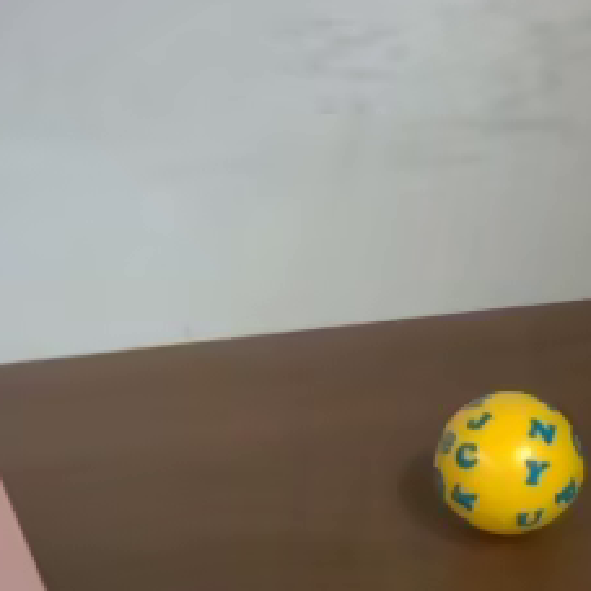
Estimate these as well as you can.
I'd like to know the width of the ball at pixel 509,449.
=> About 2.5 inches.
Camera-to-ball at pixel 509,449 range?
=> Approximately 14.0 inches.
